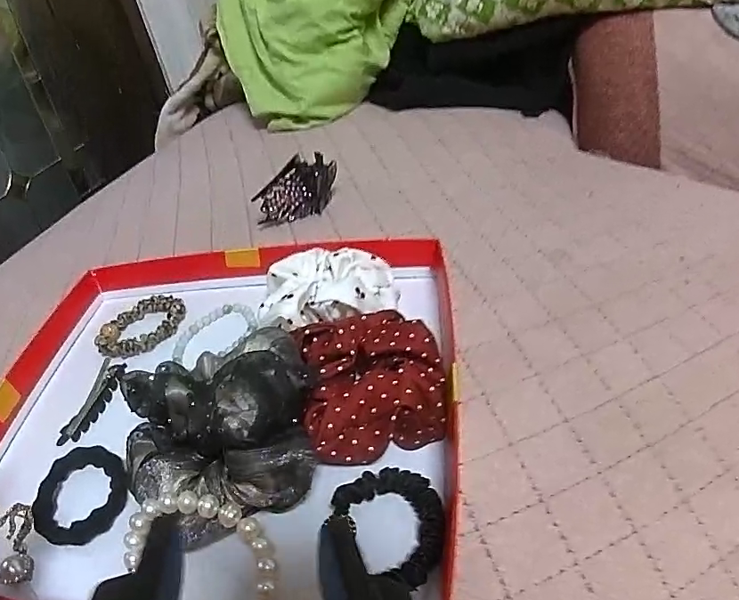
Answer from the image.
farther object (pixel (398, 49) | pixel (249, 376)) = pixel (398, 49)
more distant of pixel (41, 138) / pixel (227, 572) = pixel (41, 138)
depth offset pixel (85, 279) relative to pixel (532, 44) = -0.210m
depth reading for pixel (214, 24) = 0.722m
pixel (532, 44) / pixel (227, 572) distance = 0.628m
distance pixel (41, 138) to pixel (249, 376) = 0.926m
